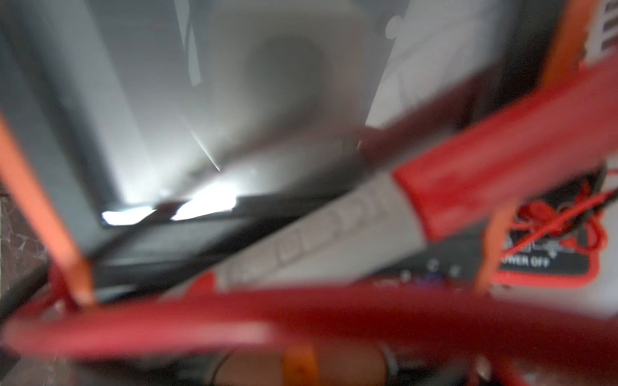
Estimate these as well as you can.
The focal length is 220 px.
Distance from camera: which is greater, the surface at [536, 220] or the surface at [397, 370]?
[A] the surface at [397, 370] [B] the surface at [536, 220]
[B] the surface at [536, 220]
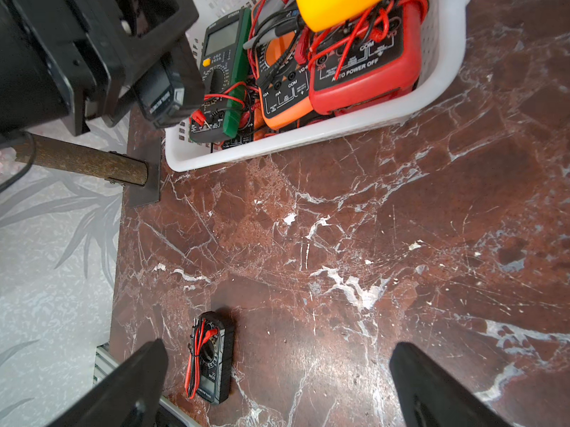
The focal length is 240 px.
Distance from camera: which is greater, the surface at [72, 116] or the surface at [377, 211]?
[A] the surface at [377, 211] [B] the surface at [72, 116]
[A] the surface at [377, 211]
